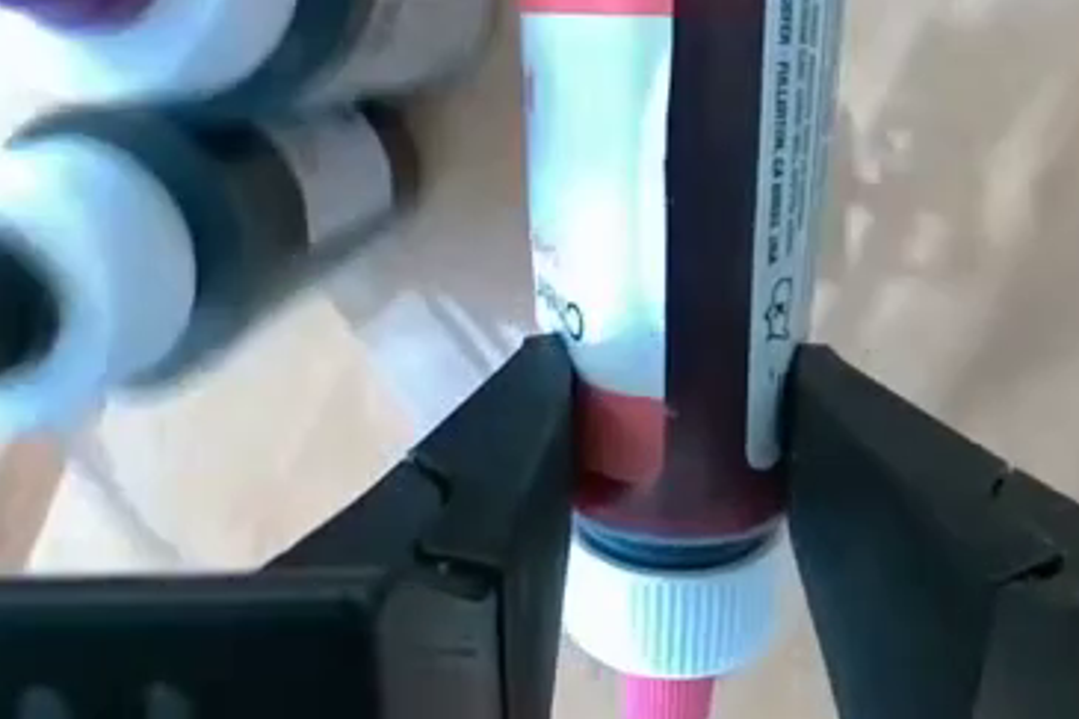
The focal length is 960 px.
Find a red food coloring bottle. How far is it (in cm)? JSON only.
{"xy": [678, 131], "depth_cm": 8.4}
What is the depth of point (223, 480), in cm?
19.9
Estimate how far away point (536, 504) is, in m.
0.070
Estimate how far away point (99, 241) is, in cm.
8.9
